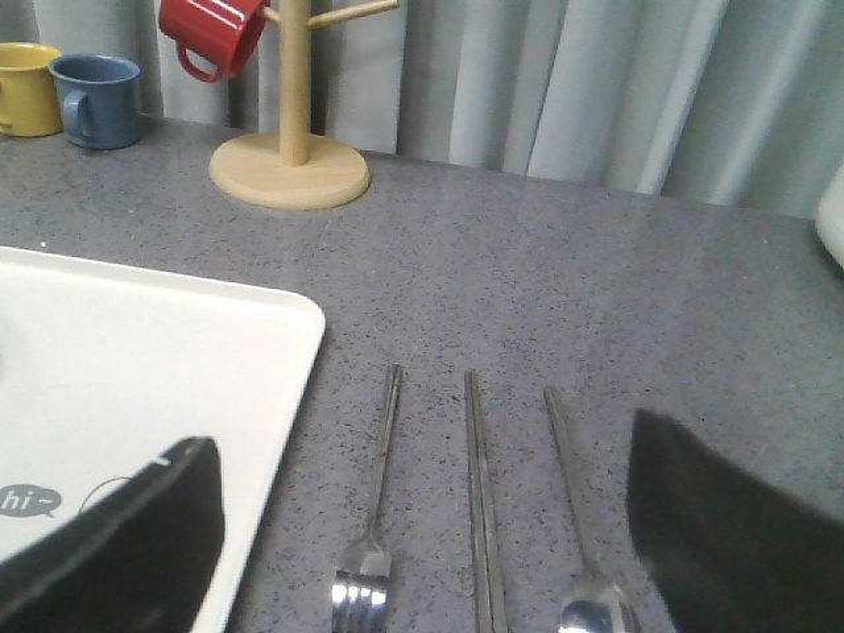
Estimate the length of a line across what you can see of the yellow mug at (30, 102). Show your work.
Actual size ≈ 9.2 cm
Edge pixels: (30, 44), (30, 135)
Size in pixels = 135 - 44 = 91 px
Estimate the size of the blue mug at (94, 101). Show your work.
Actual size ≈ 9.0 cm
Edge pixels: (94, 54), (94, 148)
Size in pixels = 148 - 54 = 94 px
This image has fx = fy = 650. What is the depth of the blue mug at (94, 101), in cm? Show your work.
Depth = focal length × actual size / size in pixels = 650 × 9.0 / 94 = 62.2 cm
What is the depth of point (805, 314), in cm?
53.6
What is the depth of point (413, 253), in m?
0.54
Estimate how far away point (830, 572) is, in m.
0.07
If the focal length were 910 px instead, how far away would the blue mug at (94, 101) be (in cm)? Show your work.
Depth = focal length × actual size / size in pixels = 910 × 9.0 / 94 = 87.1 cm
